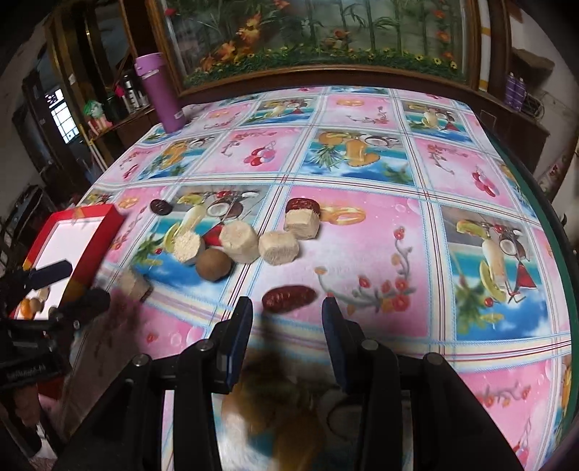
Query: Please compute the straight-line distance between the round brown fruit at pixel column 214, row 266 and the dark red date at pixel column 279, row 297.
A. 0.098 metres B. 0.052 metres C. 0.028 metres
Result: B. 0.052 metres
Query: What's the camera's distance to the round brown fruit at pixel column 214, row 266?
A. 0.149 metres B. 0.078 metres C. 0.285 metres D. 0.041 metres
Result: A. 0.149 metres
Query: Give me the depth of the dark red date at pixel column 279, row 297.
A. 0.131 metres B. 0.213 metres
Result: A. 0.131 metres
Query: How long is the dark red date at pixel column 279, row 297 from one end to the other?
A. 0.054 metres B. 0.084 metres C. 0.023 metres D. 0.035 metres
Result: D. 0.035 metres
